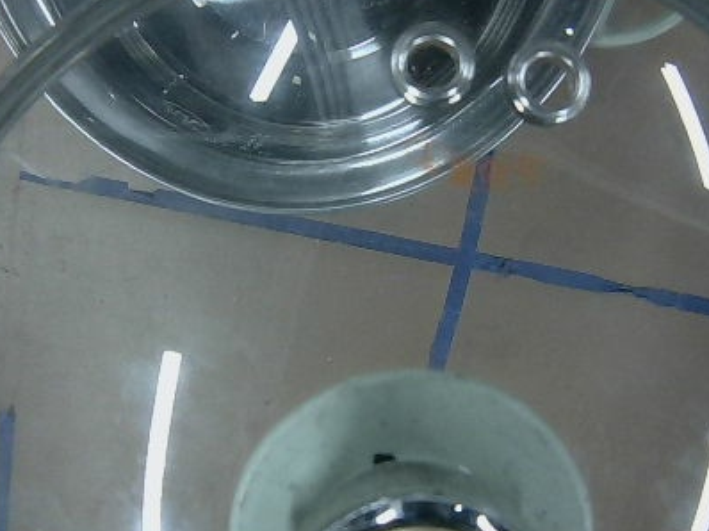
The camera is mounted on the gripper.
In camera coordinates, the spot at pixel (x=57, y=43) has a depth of 0.181 m.
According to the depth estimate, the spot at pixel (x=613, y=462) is 0.494 m from the camera.
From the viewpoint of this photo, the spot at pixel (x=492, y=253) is 0.462 m away.
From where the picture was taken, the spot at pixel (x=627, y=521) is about 0.503 m away.
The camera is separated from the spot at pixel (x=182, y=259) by 0.462 m.
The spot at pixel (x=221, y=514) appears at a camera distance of 0.495 m.
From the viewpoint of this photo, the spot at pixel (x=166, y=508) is 0.493 m away.
